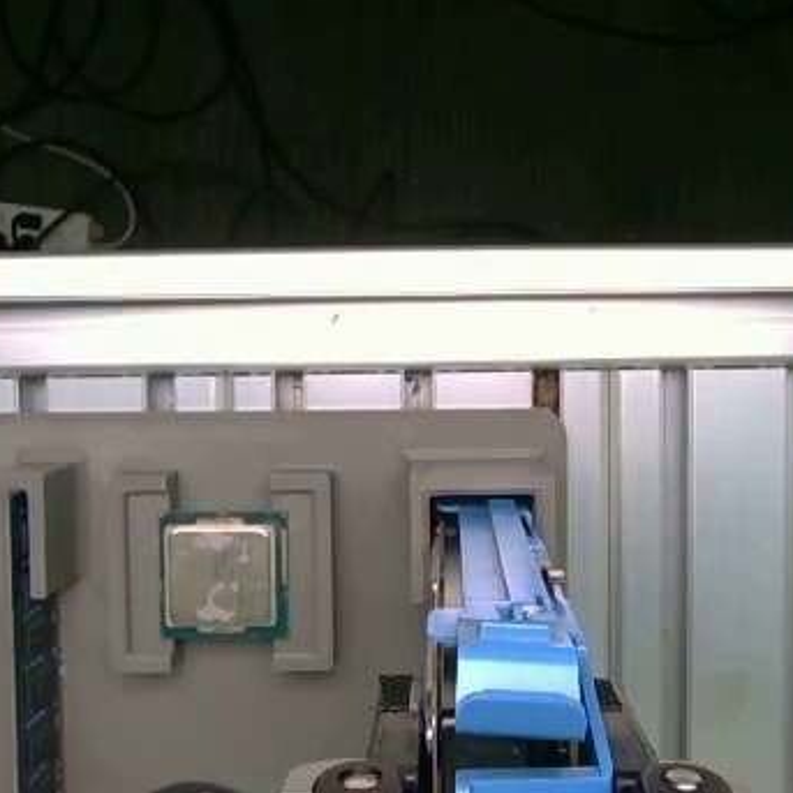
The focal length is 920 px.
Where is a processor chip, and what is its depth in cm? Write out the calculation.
Pixel: (223, 576)
Endpoints: (160, 575), (285, 575)
Apparent span = 285 - 160 = 125 px
Actual span ≈ 3.6 cm
Distance = focal length × actual span / apparent span = 920 × 3.6 / 125 = 26.5 cm
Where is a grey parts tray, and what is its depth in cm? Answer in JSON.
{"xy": [341, 456], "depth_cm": 27.6}
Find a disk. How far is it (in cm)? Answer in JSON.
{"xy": [502, 595], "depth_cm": 16.4}
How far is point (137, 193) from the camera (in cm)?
110.3
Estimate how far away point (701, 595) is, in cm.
28.9
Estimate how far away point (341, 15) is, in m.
1.093
